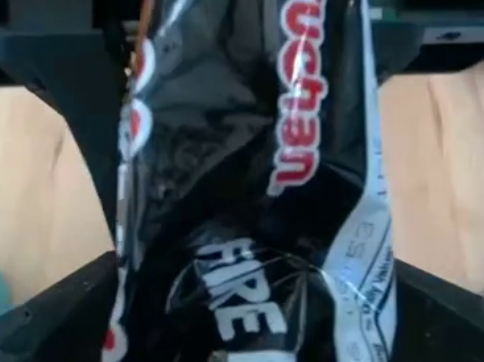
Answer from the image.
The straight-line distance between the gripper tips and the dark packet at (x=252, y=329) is 0.03 meters.
